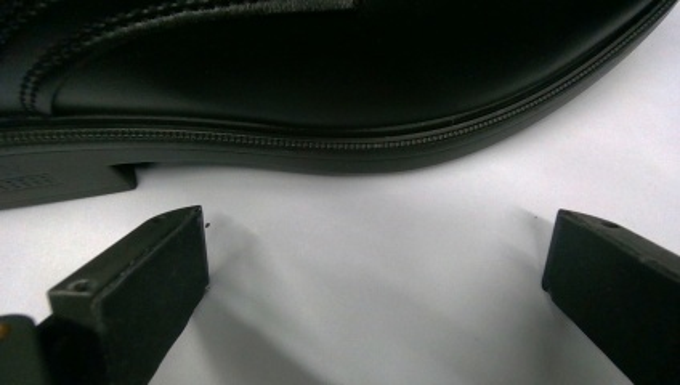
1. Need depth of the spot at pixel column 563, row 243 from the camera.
0.086 m
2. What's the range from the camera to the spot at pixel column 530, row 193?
0.131 m
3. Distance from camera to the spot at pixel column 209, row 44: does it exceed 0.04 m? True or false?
true
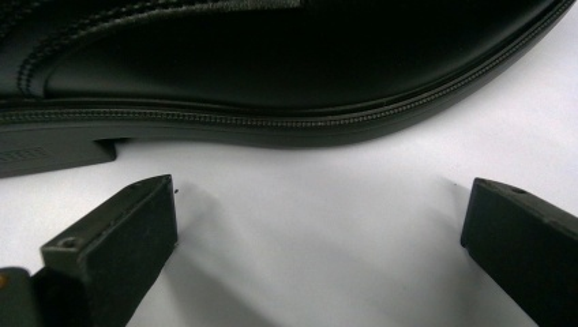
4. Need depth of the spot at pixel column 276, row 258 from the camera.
0.120 m
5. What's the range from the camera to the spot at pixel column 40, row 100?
0.094 m
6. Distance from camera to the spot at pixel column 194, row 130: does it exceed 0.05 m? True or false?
true
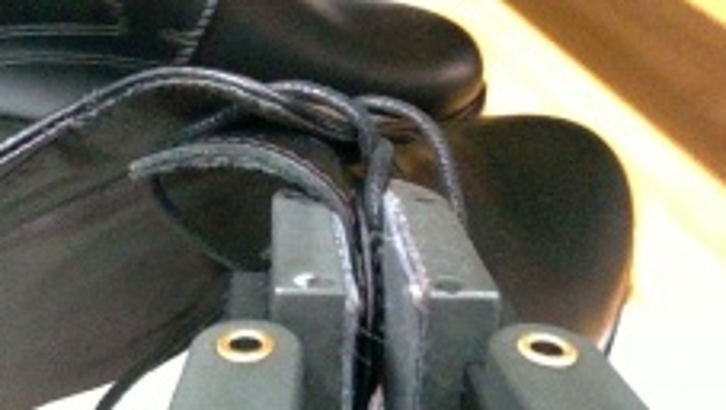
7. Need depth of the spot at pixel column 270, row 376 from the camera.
0.066 m
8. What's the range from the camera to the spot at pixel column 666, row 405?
0.231 m
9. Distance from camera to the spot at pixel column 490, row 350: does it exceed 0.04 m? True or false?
true
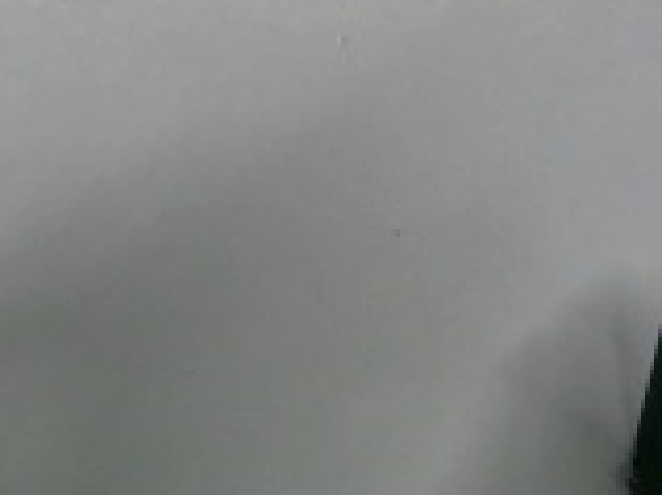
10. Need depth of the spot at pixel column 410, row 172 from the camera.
0.126 m
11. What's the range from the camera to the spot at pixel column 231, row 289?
0.114 m
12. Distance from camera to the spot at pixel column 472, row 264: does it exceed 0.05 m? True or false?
true
